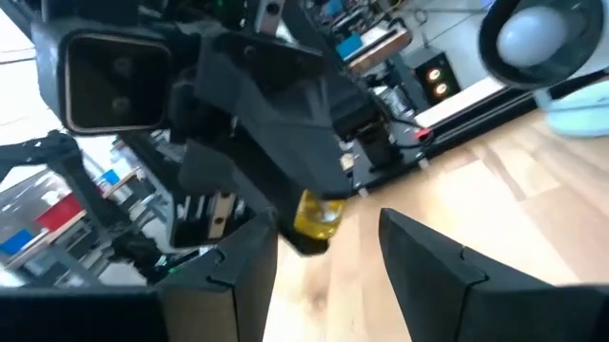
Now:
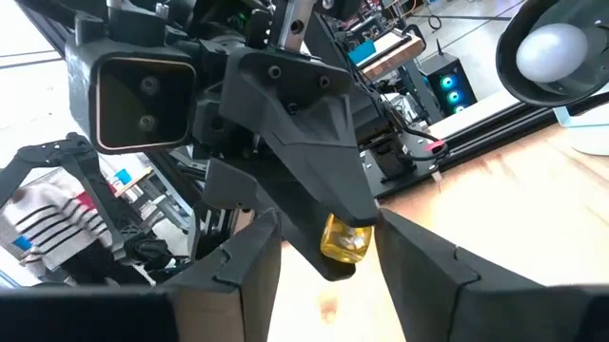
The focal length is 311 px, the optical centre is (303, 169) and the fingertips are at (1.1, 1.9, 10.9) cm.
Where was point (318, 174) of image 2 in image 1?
[292, 151]
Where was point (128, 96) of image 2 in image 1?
[100, 77]
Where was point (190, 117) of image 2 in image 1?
[166, 100]
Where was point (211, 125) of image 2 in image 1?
[187, 108]
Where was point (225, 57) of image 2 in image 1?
[199, 39]
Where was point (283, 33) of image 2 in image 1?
[258, 16]
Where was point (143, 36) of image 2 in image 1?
[114, 15]
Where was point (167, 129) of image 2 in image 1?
[142, 112]
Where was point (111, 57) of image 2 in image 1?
[81, 34]
